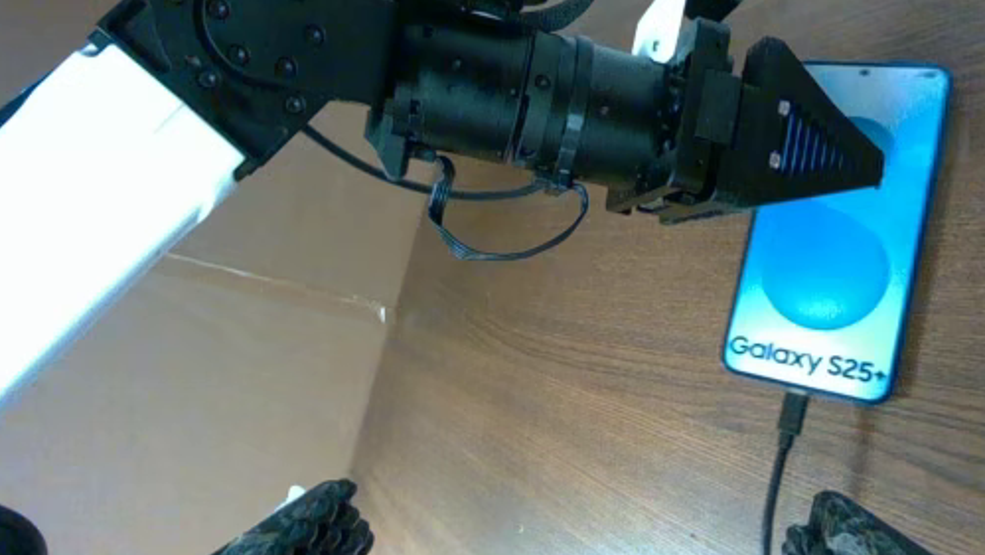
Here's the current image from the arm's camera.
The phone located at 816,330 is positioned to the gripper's right.
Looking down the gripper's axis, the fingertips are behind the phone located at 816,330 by 19.2 centimeters.
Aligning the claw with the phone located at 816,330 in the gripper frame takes 10.7 centimeters right and 7.4 centimeters down.
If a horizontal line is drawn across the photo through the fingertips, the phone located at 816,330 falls above it.
